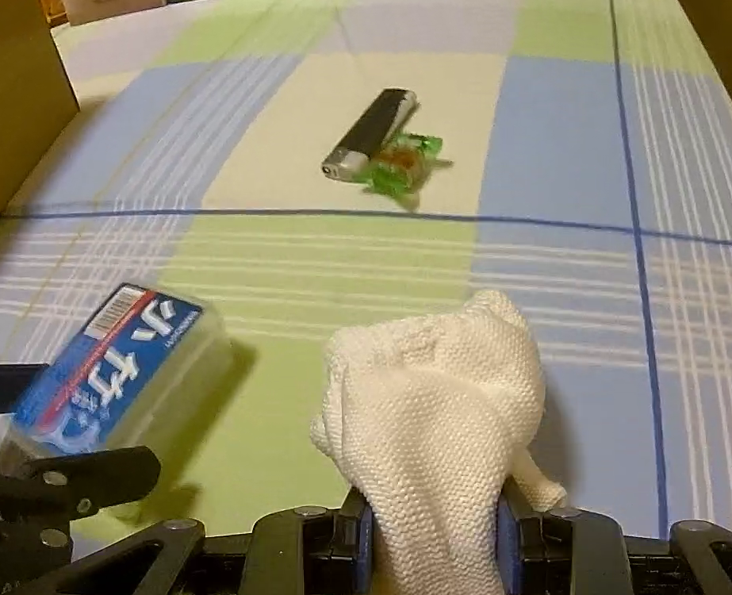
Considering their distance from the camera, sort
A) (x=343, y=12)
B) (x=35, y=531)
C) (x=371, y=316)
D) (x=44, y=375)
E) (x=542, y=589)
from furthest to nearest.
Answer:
(x=343, y=12), (x=371, y=316), (x=44, y=375), (x=35, y=531), (x=542, y=589)

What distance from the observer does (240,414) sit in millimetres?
222

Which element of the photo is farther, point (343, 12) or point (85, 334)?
point (343, 12)

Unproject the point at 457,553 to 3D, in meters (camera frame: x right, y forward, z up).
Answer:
(0.018, 0.115, -0.053)

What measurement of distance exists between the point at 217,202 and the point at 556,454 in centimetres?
21.6

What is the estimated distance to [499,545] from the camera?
11.0cm

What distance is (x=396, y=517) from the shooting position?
0.11 metres

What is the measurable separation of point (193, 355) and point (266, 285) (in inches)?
2.40

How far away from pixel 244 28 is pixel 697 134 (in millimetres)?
369

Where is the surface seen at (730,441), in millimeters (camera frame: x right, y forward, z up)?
(132, 182, -51)

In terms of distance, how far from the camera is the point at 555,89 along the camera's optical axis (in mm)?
346

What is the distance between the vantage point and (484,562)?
11.5 cm

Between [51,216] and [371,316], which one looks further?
[51,216]

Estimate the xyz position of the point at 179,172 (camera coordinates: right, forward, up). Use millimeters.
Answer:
(-112, 338, 75)

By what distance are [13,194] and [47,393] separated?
0.767 ft

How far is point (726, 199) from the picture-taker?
0.27 m

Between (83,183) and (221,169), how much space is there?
0.334 feet

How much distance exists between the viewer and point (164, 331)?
21.2 centimetres

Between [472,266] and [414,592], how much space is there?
166mm

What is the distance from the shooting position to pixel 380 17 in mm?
449

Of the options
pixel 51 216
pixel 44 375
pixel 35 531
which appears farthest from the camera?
pixel 51 216

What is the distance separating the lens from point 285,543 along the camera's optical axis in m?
0.09
